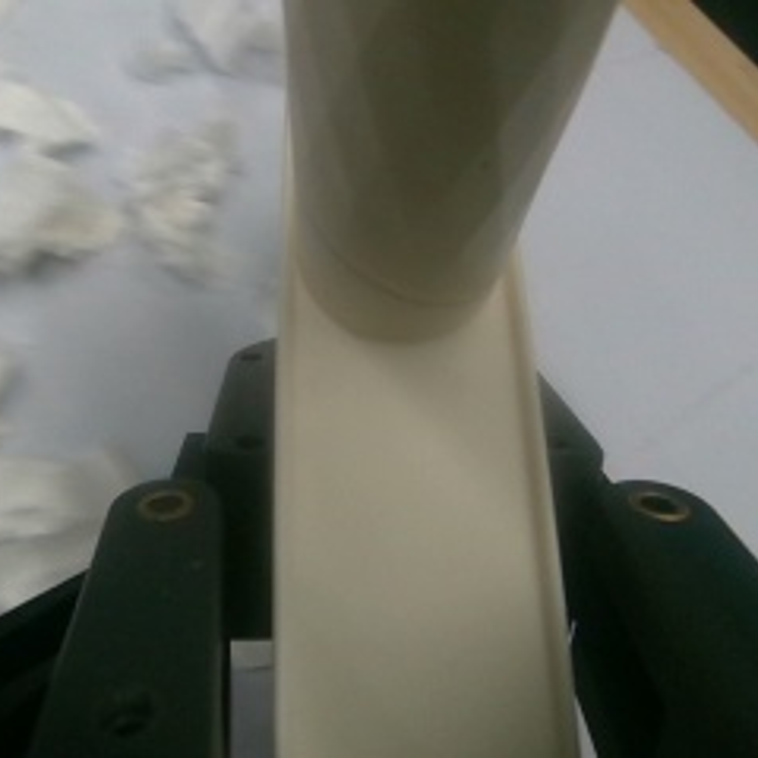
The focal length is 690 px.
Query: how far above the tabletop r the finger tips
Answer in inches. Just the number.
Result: 1.5
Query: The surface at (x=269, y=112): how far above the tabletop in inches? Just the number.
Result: 0.0
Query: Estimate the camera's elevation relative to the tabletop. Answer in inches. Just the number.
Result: 5.3
